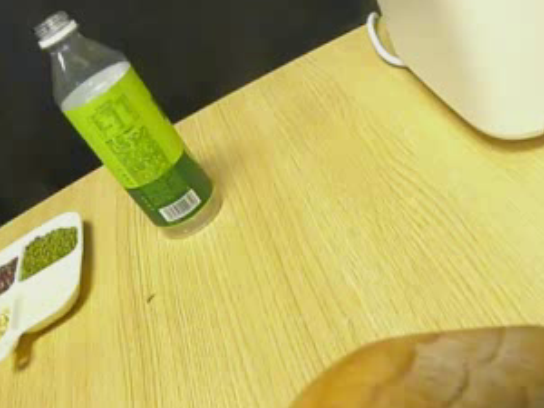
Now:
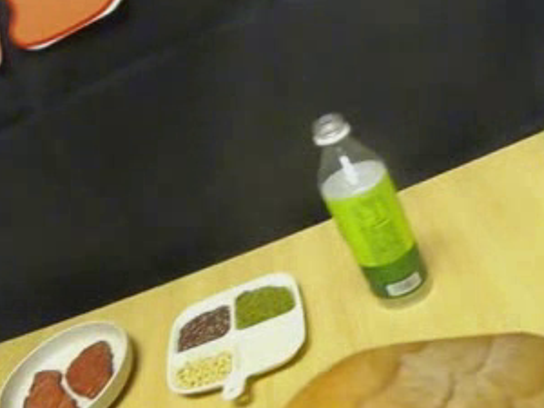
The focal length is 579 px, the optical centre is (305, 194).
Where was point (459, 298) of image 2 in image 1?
[252, 218]
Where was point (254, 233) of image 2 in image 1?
[59, 174]
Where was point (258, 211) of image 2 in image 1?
[59, 149]
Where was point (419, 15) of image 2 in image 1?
out of view
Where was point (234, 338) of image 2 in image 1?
[16, 291]
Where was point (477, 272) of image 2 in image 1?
[275, 186]
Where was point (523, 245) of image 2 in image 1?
[325, 149]
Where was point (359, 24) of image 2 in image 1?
out of view
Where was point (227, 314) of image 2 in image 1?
[16, 266]
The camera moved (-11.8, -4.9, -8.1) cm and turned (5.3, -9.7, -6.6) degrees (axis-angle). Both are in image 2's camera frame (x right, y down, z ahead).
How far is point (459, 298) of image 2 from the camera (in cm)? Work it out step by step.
Same point in image 1: (252, 218)
Lens distortion: too large to triangulate
Depth ≈ 51.4 cm
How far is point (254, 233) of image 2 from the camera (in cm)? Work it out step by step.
Same point in image 1: (59, 174)
Lens distortion: too large to triangulate
Depth ≈ 79.4 cm
